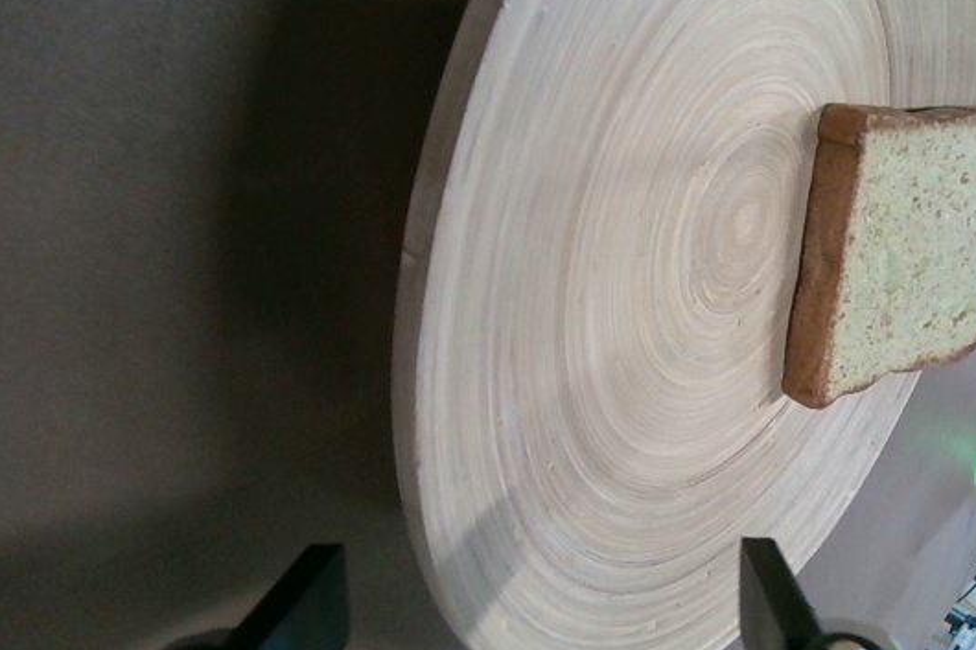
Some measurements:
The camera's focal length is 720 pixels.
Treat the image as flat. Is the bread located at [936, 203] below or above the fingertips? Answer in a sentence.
The bread located at [936, 203] appears above the fingertips in the image.
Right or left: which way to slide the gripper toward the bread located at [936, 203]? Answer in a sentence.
The bread located at [936, 203] is positioned to the gripper's right.
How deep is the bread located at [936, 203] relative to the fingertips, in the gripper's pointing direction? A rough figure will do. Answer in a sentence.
The forward offset of the bread located at [936, 203] from the gripper's fingertips along the approach axis is 12 cm.
